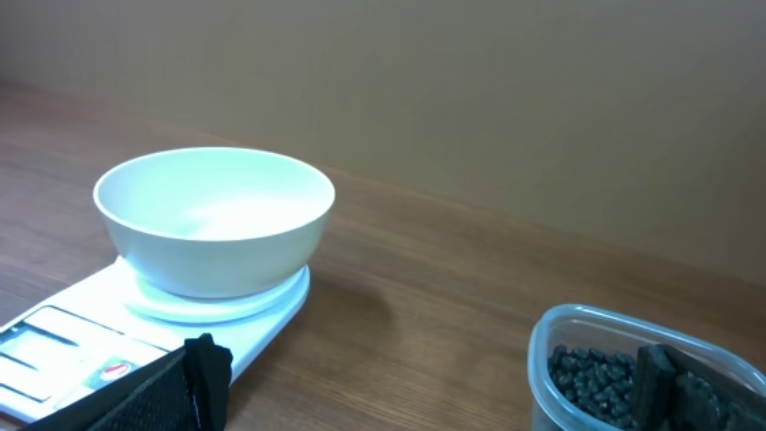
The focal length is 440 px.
> How far does the white bowl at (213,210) sit to either side of the jaws?
It comes to 20.2 centimetres to the left.
> Does reaching the white scale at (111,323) mean moving the hand left or right?
From what I can see, left.
> Compute the distance along the gripper's forward axis from the finger tips to the white bowl.
29.1 centimetres ahead.
